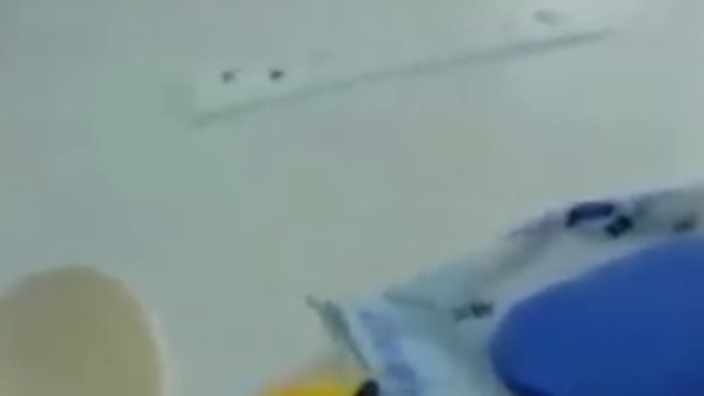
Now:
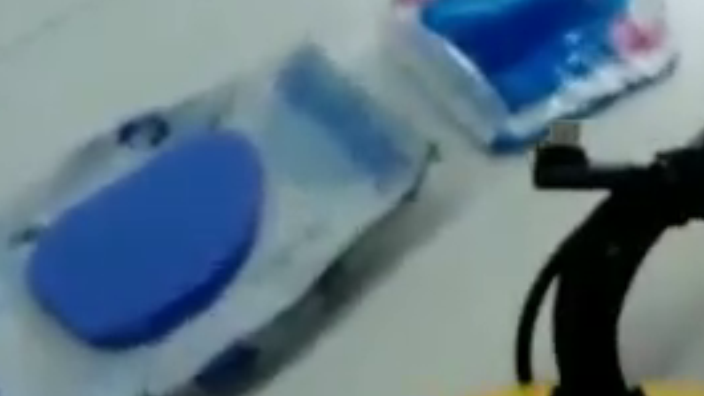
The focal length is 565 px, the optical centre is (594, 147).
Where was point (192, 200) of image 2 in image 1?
[699, 301]
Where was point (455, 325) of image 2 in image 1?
out of view
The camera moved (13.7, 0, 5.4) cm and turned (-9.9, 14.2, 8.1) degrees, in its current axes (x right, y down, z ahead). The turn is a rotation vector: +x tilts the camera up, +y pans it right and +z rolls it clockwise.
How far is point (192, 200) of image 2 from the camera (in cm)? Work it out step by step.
Same point in image 1: (699, 301)
Lens distortion: too large to triangulate
Estimated depth ≈ 16.6 cm
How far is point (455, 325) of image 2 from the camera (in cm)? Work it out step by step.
Same point in image 1: out of view, so can't triangulate
Estimated depth ≈ 17.5 cm
